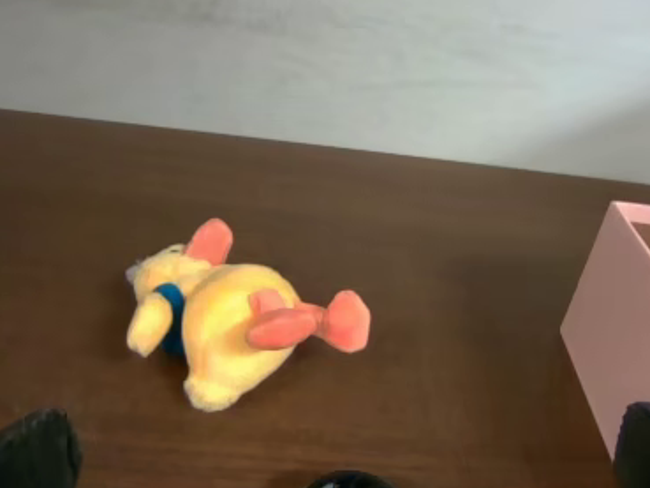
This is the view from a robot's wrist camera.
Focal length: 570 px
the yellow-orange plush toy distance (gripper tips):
208 mm
